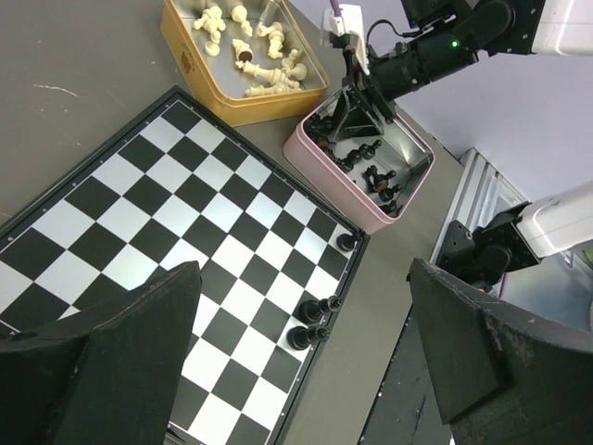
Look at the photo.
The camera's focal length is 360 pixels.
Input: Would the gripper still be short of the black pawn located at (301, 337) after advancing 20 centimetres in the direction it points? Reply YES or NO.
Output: NO
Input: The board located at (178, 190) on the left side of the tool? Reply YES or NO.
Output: YES
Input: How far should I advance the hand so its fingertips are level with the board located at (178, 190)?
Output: 19.6 centimetres
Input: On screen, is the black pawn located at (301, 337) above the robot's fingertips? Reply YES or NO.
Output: NO
